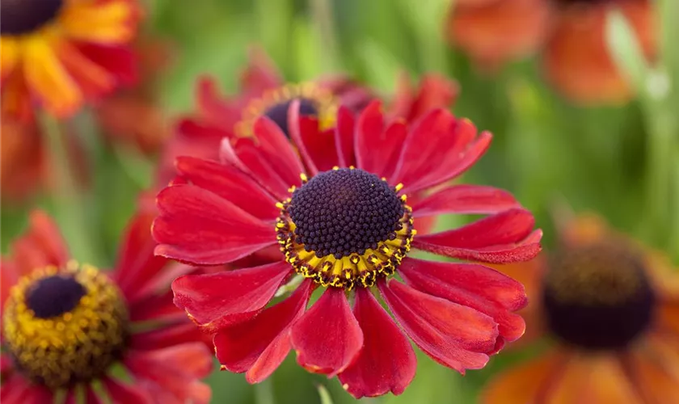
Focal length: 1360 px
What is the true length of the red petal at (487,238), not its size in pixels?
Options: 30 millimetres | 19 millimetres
19 millimetres
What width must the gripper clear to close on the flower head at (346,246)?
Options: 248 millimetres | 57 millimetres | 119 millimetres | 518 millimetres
57 millimetres
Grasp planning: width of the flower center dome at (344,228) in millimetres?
20 millimetres
